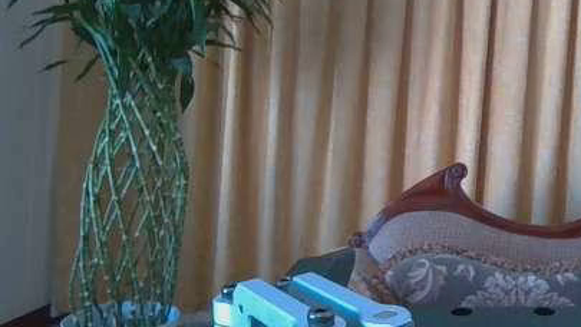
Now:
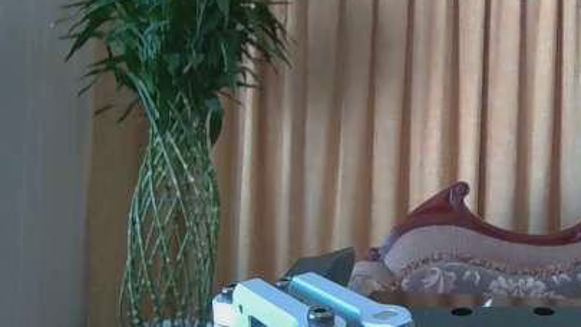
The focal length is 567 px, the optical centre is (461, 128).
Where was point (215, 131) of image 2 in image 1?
[187, 94]
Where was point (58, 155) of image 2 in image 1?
[18, 115]
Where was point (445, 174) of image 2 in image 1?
[443, 153]
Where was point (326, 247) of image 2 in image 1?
[314, 227]
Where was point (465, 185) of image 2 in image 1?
[462, 167]
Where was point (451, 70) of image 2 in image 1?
[453, 39]
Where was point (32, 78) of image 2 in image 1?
out of view
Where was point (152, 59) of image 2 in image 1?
[111, 9]
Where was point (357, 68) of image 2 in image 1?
[351, 32]
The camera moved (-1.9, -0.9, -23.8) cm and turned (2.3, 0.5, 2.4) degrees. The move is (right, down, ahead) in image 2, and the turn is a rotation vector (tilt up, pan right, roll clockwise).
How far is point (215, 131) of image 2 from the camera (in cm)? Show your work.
Match in image 1: (187, 94)
Lens distortion: small
Corrected for the turn = (187, 94) rotated by (-2.3, -0.5, -2.4) degrees = (180, 128)
Shift in x = 180 - 215 = -35 px
Pixels from centre = 180 - 461 = -281 px
Depth = (focal length × move right - pixels from centre × move ahead) / shift = (567 × (-1.9) - (-281) × (-23.8)) / (-35) = (-1077.3 - 6687.8) / (-35) = -7765.1 / (-35) = 221.9 cm
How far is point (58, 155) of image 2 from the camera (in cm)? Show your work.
Match in image 1: (18, 115)
Lens distortion: small
Corrected for the turn = (18, 115) rotated by (-2.3, -0.5, -2.4) degrees = (10, 157)
Shift in x = 10 - 58 = -48 px
Pixels from centre = 10 - 461 = -451 px
Depth = (focal length × move right - pixels from centre × move ahead) / shift = (567 × (-1.9) - (-451) × (-23.8)) / (-48) = (-1077.3 - 10733.8) / (-48) = -11811.1 / (-48) = 246.1 cm
